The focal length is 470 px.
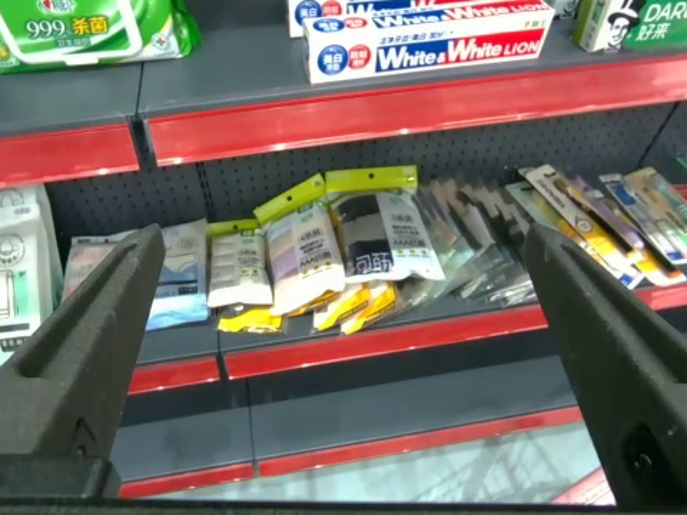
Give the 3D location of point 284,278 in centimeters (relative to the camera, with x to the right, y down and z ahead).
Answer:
(-9.3, 3.2, 72.6)

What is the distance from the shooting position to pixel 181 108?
37.9 centimetres

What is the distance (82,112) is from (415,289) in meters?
0.491

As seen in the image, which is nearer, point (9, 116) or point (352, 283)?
point (9, 116)

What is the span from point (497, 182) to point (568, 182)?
12.4cm

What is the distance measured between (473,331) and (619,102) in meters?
0.378

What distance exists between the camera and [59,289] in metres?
0.720

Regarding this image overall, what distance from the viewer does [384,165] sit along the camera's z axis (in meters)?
0.845

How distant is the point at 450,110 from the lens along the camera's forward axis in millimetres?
426

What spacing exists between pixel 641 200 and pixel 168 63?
879 mm

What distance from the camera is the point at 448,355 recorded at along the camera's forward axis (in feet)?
3.654

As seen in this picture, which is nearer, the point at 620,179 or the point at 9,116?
the point at 9,116

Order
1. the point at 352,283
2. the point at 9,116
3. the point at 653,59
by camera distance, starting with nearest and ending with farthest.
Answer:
the point at 9,116 < the point at 653,59 < the point at 352,283

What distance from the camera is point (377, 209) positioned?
2.480 ft

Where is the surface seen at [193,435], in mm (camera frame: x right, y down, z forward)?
(-321, 381, 987)

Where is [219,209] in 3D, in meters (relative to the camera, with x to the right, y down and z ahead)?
(-0.221, -0.085, 0.823)

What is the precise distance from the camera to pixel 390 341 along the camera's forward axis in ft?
2.356

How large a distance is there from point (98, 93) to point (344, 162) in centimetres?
47.4

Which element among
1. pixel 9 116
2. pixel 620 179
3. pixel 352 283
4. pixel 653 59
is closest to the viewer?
pixel 9 116

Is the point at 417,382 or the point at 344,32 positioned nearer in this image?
the point at 344,32

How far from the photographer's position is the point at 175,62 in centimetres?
43.5

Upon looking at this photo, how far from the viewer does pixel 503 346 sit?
1.131 meters

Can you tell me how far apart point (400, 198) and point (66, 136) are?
0.528 meters
